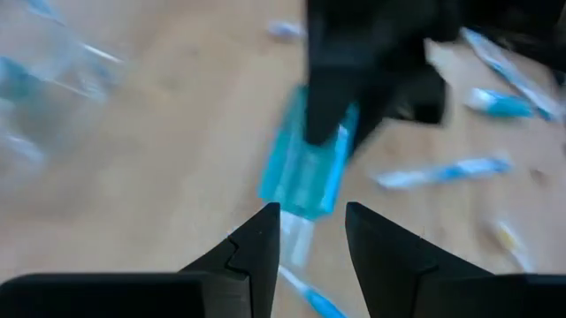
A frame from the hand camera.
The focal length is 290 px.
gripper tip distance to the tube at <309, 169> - 2.4 cm
